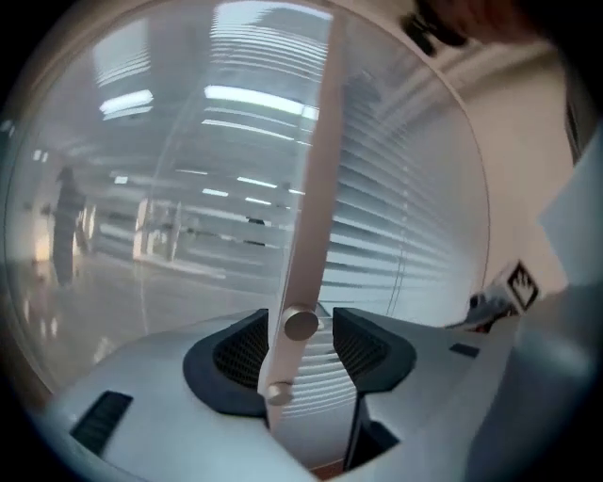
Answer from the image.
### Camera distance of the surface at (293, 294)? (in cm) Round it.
12cm

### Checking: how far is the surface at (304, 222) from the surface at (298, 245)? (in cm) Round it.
2cm

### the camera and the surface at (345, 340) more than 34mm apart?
Yes

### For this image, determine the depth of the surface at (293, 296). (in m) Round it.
0.12m

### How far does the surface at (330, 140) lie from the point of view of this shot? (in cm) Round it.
11cm

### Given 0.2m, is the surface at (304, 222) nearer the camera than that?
Yes

